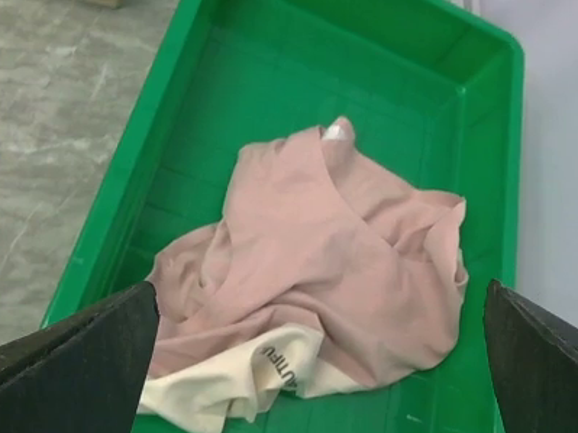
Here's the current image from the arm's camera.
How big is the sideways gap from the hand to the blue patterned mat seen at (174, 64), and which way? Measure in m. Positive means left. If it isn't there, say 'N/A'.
N/A

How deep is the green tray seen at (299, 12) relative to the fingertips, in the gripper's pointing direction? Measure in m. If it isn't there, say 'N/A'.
0.330

